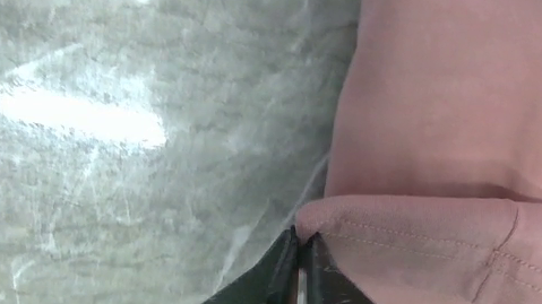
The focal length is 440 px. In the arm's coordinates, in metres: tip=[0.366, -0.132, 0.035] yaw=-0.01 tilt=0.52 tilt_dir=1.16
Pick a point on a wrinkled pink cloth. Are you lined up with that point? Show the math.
Wrinkled pink cloth: pixel (507, 172)
Where the gripper would land: (292, 210)
Gap right in the picture ≈ 0.078 m
Gap up in the picture ≈ 0.017 m
Picture right, in the arm's axes = (cos(yaw), sin(yaw)) = (cos(-0.01), sin(-0.01)) = (1.000, -0.010)
Picture up, in the arm's axes = (-sin(yaw), cos(yaw)) = (0.010, 1.000)
Move = gap right · picture right + gap up · picture up = 0.078 · (1.000, -0.010) + 0.017 · (0.010, 1.000) = (0.078, 0.016) m
Goal = tip + move = (0.366, -0.132) + (0.078, 0.016) = (0.444, -0.116) m
Length of the move = √(0.078² + 0.016²) = 0.080 m
Lined up (within 0.02 m)? 0.080 ≥ 0.02, so no
